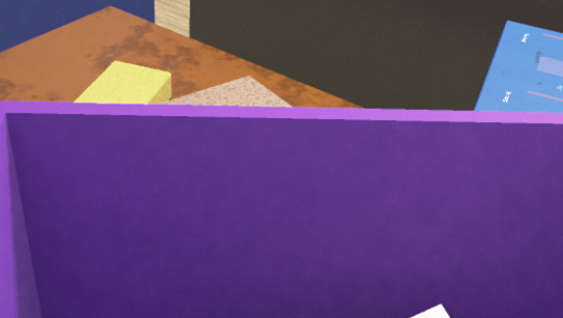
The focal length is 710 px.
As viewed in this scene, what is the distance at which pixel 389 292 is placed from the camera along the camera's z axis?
0.434m

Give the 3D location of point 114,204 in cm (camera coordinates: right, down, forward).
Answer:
(-8.8, 2.4, 37.2)

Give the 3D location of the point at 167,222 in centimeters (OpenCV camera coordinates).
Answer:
(-6.2, 3.4, 38.3)

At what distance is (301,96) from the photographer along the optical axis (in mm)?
801

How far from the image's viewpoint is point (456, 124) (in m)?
0.364

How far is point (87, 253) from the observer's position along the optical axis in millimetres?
390

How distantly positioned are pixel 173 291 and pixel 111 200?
0.076 metres

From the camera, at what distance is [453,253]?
419 mm

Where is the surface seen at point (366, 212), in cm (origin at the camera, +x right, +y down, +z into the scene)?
(4.7, 3.0, 39.3)

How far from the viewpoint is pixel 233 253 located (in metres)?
0.401

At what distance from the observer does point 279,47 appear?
1054 millimetres

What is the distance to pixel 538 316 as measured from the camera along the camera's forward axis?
0.461 meters

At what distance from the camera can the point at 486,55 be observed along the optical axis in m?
0.880
